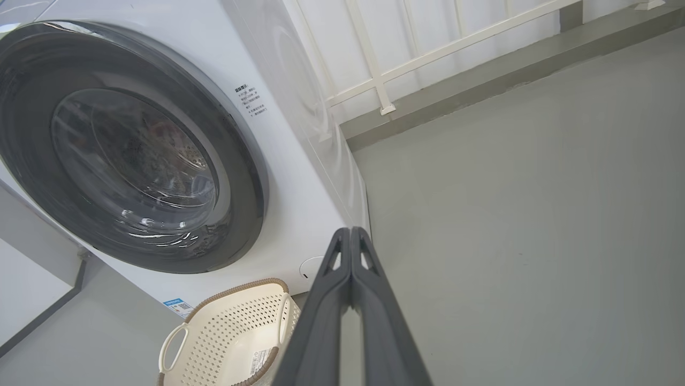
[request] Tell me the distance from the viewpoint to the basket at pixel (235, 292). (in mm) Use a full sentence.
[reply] Looking through the camera, the basket at pixel (235, 292) is about 588 mm away.
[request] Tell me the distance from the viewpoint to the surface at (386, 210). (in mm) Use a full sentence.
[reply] Looking through the camera, the surface at (386, 210) is about 779 mm away.
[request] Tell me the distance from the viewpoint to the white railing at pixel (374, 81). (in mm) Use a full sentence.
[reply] Looking through the camera, the white railing at pixel (374, 81) is about 1075 mm away.
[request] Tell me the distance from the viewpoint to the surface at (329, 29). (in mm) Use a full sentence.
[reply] Looking through the camera, the surface at (329, 29) is about 999 mm away.
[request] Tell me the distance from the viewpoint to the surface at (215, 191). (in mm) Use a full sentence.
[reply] Looking through the camera, the surface at (215, 191) is about 452 mm away.
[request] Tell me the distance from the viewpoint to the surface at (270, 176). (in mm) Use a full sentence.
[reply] Looking through the camera, the surface at (270, 176) is about 452 mm away.
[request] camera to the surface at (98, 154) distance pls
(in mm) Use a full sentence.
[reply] The distance between the camera and the surface at (98, 154) comes out to 486 mm.
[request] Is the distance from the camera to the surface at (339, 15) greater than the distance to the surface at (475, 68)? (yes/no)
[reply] No.
